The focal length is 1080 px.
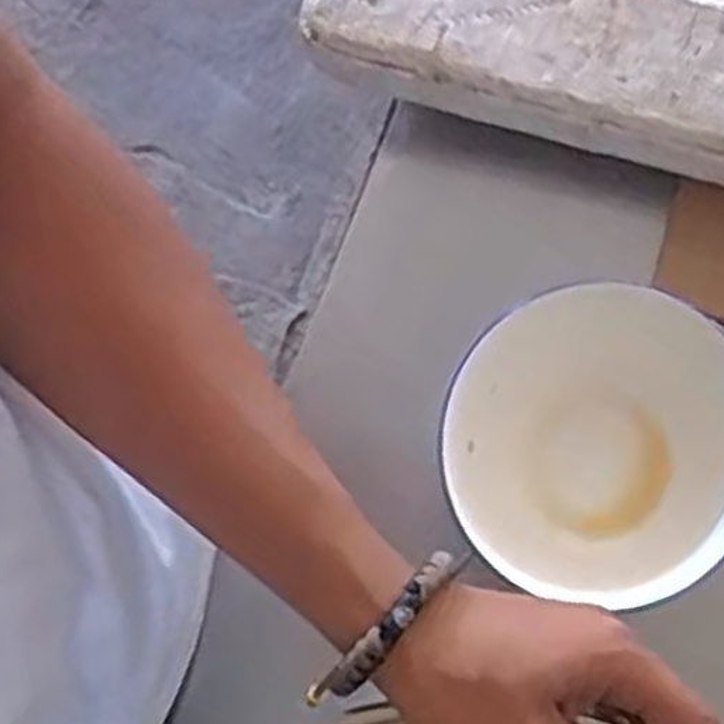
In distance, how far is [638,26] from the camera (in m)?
0.58

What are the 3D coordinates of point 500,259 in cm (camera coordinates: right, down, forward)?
(8.3, -6.0, 63.2)

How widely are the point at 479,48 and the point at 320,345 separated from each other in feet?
0.61

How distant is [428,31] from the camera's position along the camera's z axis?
0.59m

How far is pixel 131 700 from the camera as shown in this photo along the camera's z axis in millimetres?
509

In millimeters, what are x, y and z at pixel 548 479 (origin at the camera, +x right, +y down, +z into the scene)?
(99, 62, 565)

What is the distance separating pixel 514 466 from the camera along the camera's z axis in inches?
22.44

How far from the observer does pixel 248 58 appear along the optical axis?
1.54 metres

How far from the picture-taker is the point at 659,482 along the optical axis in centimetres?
54.1

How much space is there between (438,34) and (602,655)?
1.157ft

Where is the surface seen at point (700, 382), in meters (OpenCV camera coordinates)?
(0.168, 0.010, 0.518)

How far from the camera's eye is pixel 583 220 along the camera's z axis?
0.63m

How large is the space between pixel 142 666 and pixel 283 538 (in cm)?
14.9

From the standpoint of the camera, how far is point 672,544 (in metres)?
0.54

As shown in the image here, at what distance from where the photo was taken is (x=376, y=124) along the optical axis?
1.46 meters
